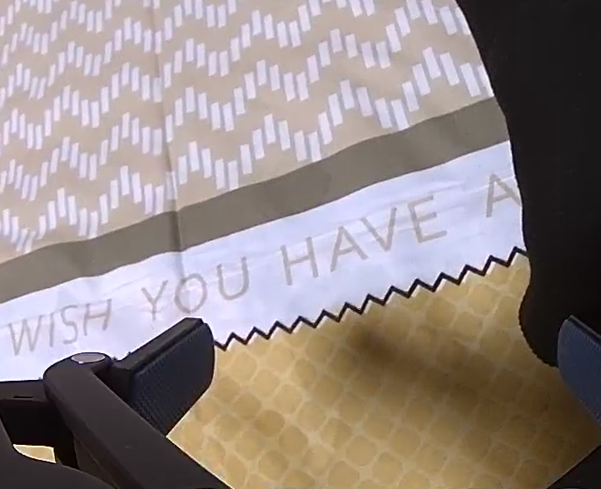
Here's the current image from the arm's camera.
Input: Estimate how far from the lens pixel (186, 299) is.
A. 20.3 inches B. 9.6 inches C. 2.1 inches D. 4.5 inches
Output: B
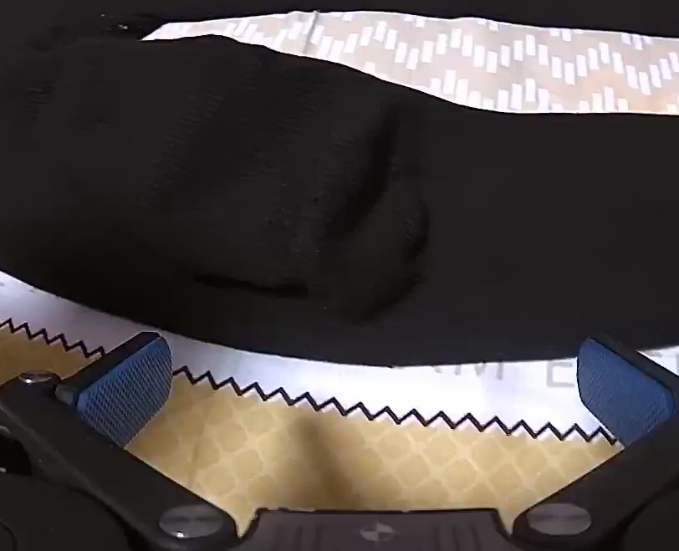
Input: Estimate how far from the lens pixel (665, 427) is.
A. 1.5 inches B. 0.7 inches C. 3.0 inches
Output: C
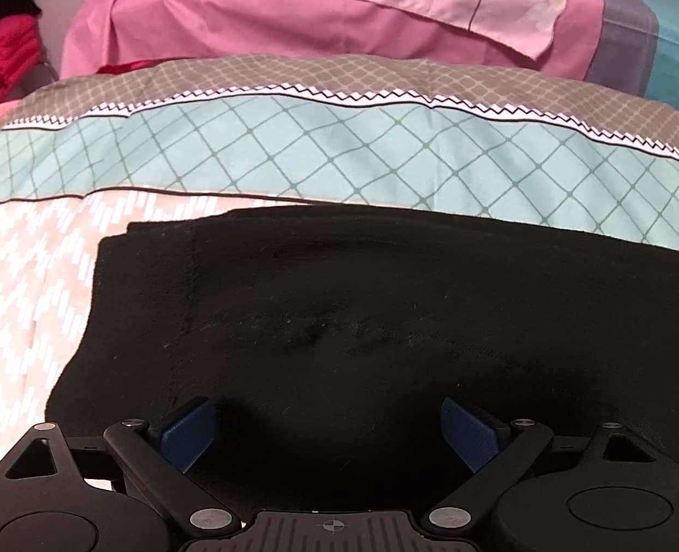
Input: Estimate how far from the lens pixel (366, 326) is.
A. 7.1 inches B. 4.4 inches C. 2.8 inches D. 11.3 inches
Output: A
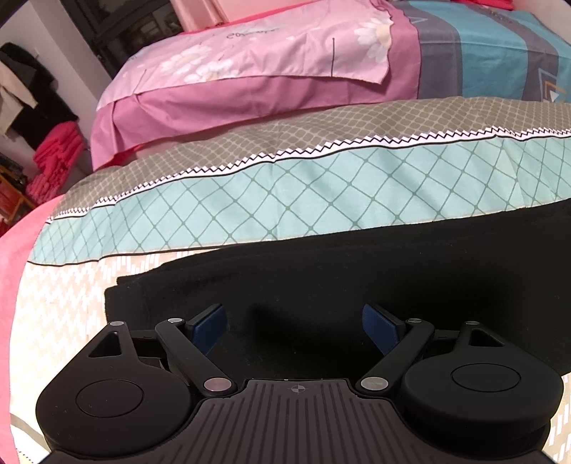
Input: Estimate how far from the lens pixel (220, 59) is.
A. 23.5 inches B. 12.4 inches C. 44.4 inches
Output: A
